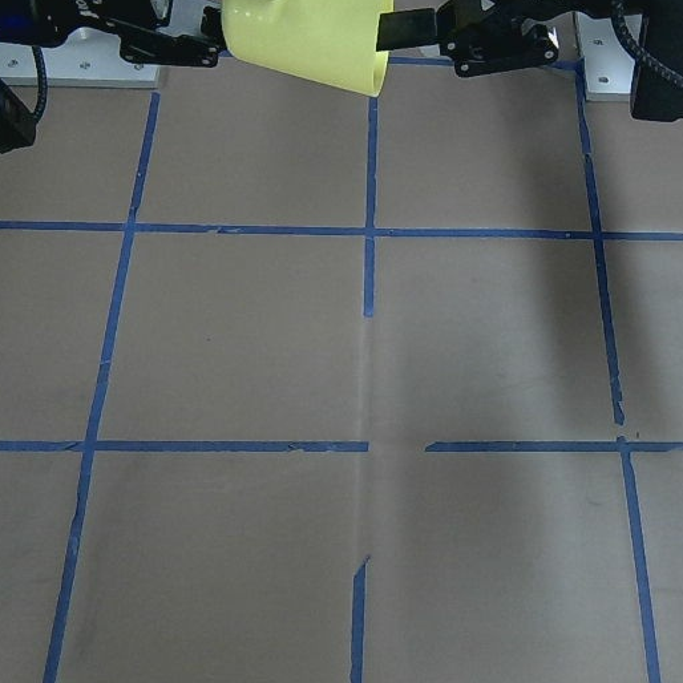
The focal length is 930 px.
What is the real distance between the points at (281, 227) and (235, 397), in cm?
19.4
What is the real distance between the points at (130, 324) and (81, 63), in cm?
34.3
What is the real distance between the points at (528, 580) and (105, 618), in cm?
35.5
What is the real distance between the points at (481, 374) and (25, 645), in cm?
45.4
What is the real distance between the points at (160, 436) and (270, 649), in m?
0.22
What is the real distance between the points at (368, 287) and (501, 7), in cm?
48.7
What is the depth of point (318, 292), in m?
0.93
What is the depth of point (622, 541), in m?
0.82
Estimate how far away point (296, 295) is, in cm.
93.1
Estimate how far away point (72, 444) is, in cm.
83.8
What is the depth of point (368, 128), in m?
1.03
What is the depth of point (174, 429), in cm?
85.3
